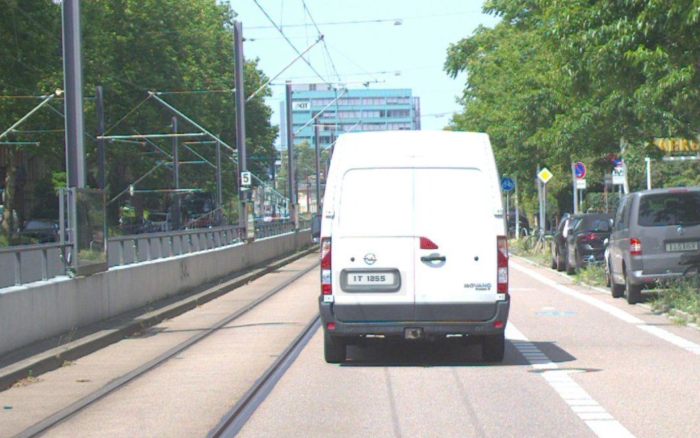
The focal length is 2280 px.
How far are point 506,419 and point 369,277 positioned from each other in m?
5.95

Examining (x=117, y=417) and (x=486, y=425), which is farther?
(x=117, y=417)

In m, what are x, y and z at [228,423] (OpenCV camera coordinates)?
(-0.93, 1.55, 17.38)

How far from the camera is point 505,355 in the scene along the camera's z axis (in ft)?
79.9

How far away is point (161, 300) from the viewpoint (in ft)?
125

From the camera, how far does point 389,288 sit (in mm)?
23599

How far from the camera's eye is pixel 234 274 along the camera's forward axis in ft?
172

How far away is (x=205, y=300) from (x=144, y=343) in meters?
11.2

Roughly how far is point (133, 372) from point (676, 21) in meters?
13.5

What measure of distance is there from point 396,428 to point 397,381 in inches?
197

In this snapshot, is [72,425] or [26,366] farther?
[26,366]

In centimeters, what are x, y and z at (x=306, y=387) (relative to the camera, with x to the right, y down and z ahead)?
(-40, 154, 2103)

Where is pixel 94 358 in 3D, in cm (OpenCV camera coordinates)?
(-292, 159, 2613)

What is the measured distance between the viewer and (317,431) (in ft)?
54.5

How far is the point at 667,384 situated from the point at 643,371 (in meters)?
1.81

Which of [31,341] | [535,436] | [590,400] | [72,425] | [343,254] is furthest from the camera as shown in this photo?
[31,341]

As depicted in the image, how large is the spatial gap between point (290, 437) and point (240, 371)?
6.99 meters

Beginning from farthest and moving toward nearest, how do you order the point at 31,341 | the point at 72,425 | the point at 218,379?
the point at 31,341, the point at 218,379, the point at 72,425

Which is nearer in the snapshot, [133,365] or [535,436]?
[535,436]

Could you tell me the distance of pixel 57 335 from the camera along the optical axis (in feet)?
89.6

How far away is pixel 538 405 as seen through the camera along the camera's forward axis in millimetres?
18983

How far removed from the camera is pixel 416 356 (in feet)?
83.9

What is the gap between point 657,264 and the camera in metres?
39.1
